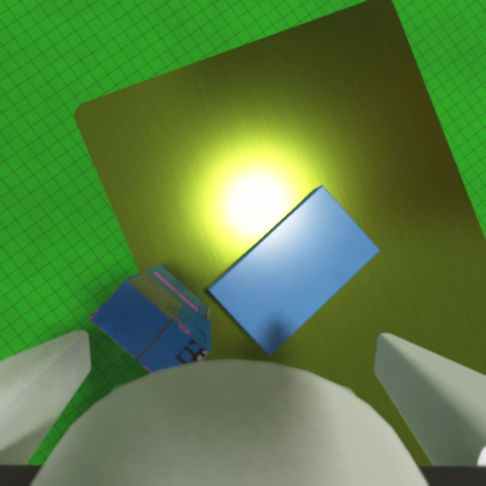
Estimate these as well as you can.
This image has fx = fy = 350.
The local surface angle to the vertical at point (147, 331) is 90°.
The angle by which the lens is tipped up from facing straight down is 5°.
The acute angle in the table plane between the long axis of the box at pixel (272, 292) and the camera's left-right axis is 42°.
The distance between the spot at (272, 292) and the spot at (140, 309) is 9.8 cm.
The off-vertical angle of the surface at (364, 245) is 90°.
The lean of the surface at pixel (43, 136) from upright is 90°.
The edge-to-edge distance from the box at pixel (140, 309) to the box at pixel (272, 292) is 0.9 cm.
